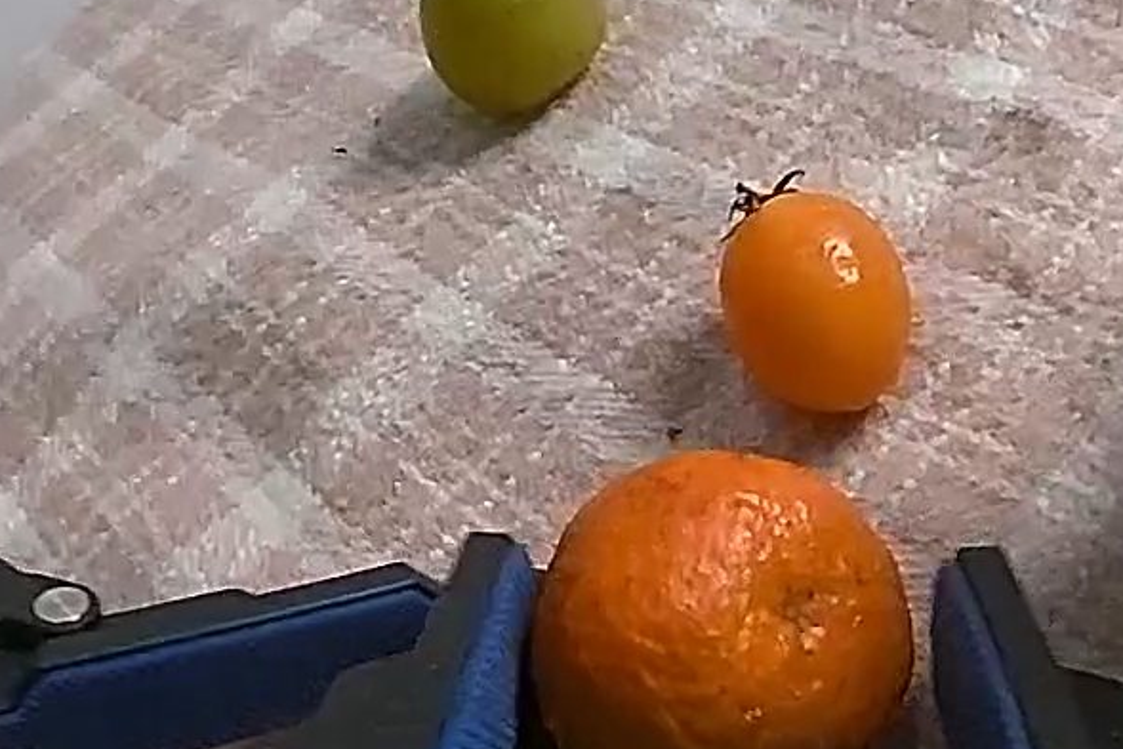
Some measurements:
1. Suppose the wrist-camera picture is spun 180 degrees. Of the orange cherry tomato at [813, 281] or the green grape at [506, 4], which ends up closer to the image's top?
The orange cherry tomato
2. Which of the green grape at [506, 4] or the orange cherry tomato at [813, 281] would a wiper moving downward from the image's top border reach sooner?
The green grape
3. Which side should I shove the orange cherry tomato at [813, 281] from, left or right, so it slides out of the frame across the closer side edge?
Left
